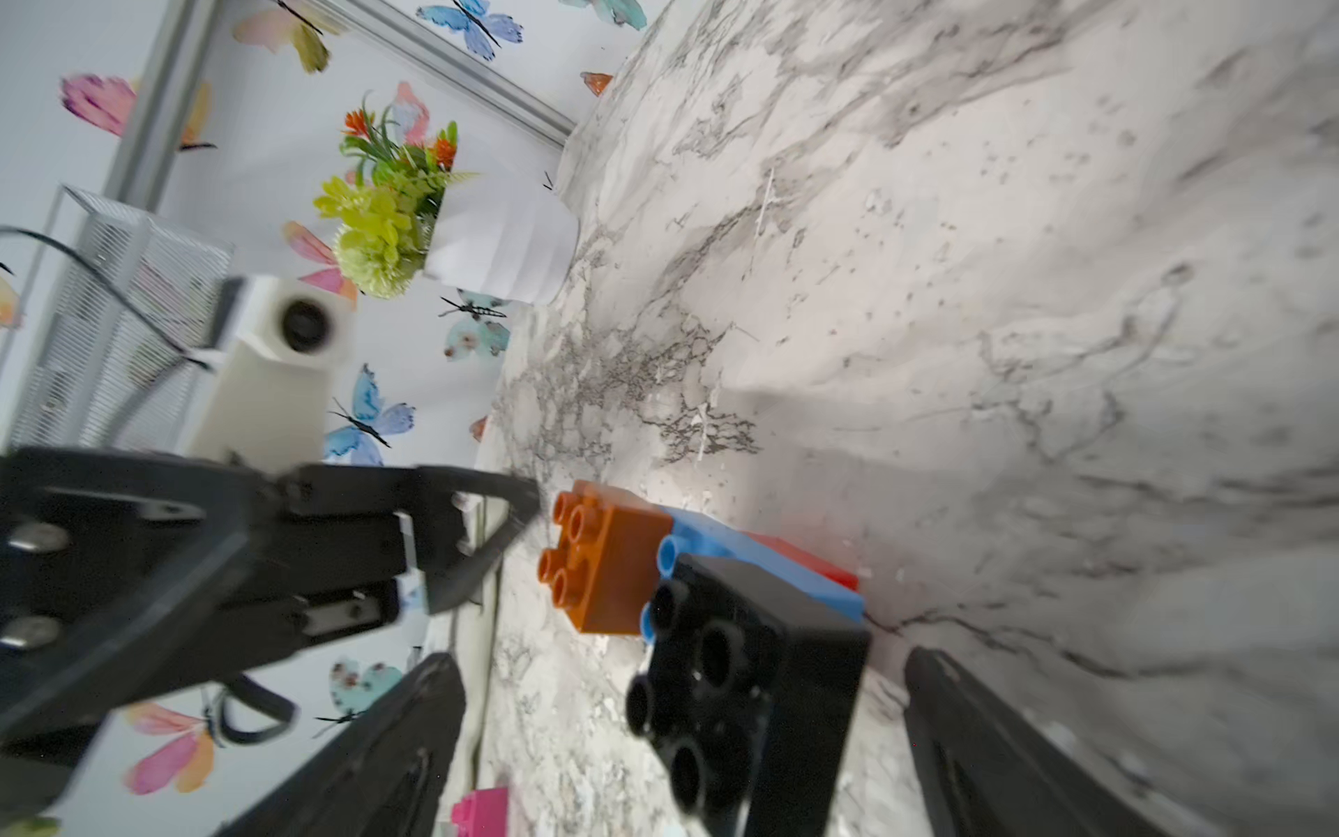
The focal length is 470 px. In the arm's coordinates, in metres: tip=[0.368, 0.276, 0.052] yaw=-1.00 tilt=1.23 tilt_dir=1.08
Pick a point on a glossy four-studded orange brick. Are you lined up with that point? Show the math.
Glossy four-studded orange brick: at (602, 577)
Where the gripper would land if it went straight down: (829, 687)
Error right in the picture ≈ -0.021 m
Error up in the picture ≈ 0.022 m
Picture right, in the arm's axes = (cos(yaw), sin(yaw)) = (cos(-1.00), sin(-1.00)) = (0.540, -0.841)
Picture up, in the arm's axes = (-sin(yaw), cos(yaw)) = (0.841, 0.540)
Move = error right * picture right + error up * picture up = -0.021 * (0.540, -0.841) + 0.022 * (0.841, 0.540) = (0.007, 0.030) m
Target = tip + move = (0.368, 0.276) + (0.007, 0.030) = (0.375, 0.306) m
Length of the move = sqrt(0.007^2 + 0.030^2) = 0.031 m
Lined up (within 0.02 m)? 0.031 >= 0.02, so no
